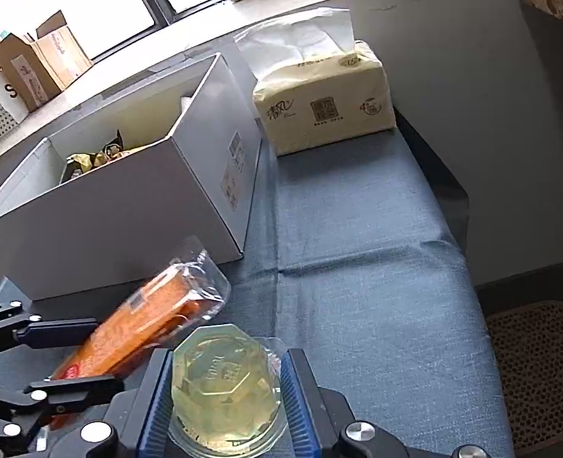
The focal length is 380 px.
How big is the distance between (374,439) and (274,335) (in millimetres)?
175

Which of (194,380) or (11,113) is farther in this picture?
(11,113)

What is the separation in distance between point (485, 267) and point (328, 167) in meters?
0.517

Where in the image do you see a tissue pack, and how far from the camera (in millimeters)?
(324, 95), 354 millimeters

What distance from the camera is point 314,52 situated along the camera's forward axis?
14.24 inches

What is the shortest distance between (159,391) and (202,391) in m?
0.024

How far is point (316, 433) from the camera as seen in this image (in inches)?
2.86

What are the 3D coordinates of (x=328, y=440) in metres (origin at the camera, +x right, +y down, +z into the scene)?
(0.011, 0.044, 0.070)

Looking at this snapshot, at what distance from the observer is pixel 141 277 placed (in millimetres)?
331

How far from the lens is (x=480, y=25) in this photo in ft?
1.315

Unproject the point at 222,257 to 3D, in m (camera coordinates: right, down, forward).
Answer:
(-0.048, 0.023, 0.309)

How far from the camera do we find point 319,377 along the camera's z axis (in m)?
0.209

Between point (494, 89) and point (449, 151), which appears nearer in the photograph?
point (494, 89)

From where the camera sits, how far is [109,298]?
1.080 feet

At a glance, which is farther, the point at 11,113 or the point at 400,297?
the point at 11,113

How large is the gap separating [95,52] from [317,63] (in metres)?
0.909

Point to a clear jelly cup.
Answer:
[226, 392]

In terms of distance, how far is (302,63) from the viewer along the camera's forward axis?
36.8 centimetres

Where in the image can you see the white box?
(138, 213)

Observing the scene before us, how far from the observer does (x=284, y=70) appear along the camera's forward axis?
37.2cm
